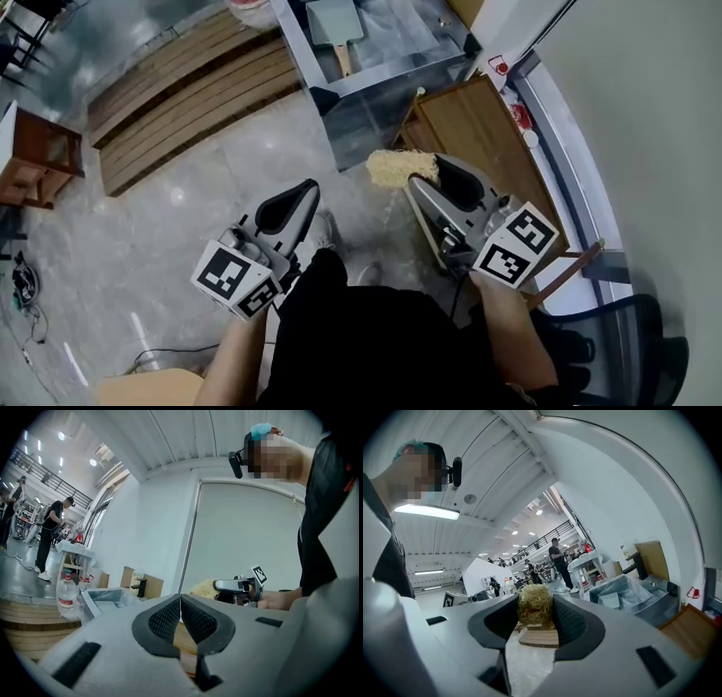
Now find how far point (472, 521) is from the straw-coloured scrubber near (535, 603). Measure in centimetres.
236 centimetres
Which of point (582, 560) and the straw-coloured scrubber near (535, 603) is at the front, depth-wise?
the straw-coloured scrubber near (535, 603)
Quick check: how far is point (582, 560) from point (567, 491), in centimetres?
152 centimetres
Would you say point (567, 491) or point (616, 560) is farther from the camera?
point (567, 491)
